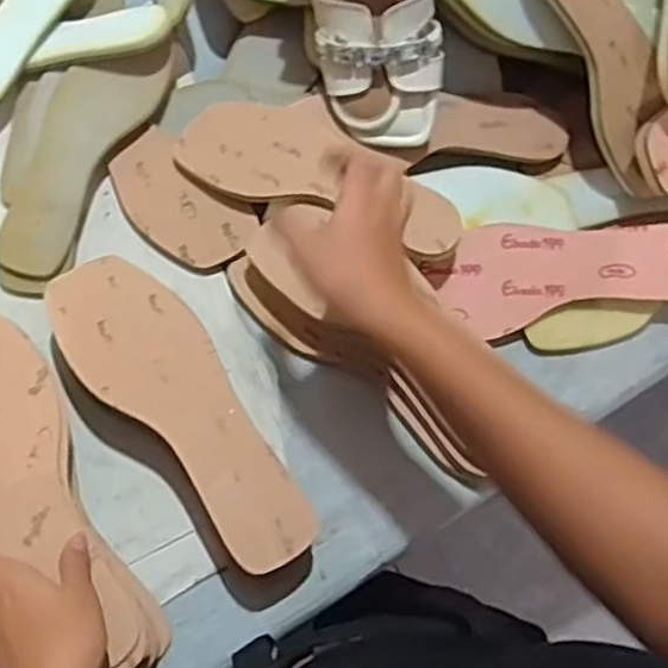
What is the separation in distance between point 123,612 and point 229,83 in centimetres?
43.3

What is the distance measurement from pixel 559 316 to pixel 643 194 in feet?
0.412

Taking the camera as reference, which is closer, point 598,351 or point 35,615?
point 35,615

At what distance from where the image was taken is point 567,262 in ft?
2.042

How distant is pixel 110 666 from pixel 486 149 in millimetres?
485

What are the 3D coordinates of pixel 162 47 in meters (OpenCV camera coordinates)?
(-0.145, -0.242, 0.621)

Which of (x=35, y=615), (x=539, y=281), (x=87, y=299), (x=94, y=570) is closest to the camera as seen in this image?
(x=35, y=615)

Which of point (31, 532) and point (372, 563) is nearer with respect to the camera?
point (31, 532)

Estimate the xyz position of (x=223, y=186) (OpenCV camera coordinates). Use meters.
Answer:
(-0.090, -0.120, 0.609)

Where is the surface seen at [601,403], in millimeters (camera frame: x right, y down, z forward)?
(194, 48, 604)

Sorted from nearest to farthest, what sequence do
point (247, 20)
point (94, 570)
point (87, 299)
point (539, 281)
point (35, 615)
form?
point (35, 615)
point (94, 570)
point (87, 299)
point (539, 281)
point (247, 20)

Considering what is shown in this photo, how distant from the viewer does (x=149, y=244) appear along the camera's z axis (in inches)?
24.39

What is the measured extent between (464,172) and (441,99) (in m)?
0.066

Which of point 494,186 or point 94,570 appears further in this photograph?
point 494,186

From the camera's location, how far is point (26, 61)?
62.9 centimetres

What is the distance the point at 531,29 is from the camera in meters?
0.598

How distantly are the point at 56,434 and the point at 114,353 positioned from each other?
6.6 centimetres

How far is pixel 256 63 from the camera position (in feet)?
2.204

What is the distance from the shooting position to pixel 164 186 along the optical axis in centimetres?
62.5

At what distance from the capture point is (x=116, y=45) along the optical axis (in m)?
0.617

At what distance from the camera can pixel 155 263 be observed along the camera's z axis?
61.7 cm

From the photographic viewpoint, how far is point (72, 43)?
62.5 cm

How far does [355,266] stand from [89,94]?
32.0 centimetres
